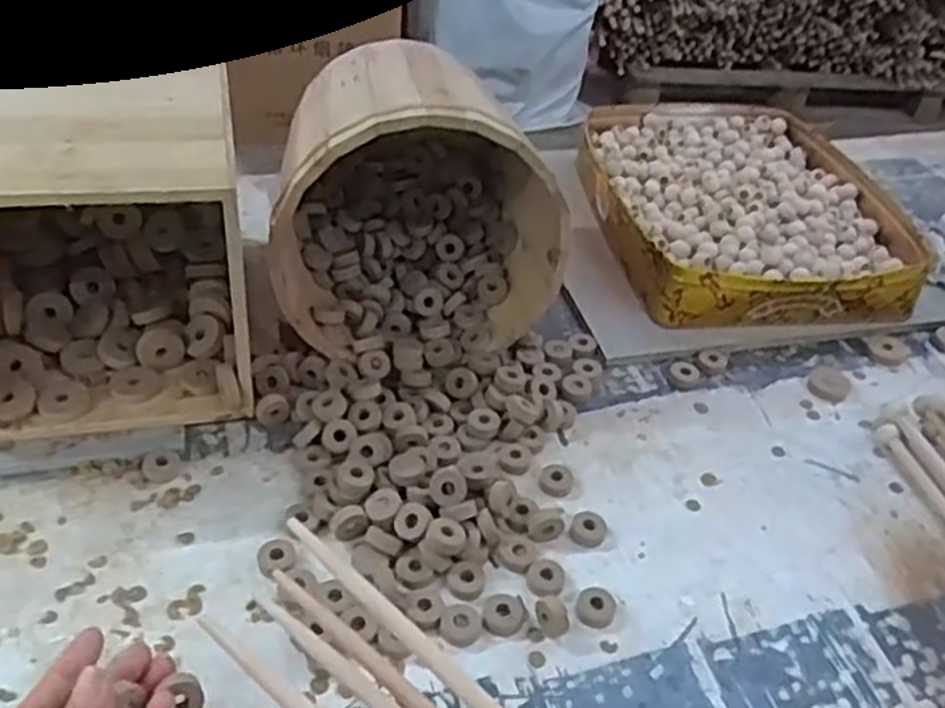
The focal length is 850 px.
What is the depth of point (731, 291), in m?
0.90
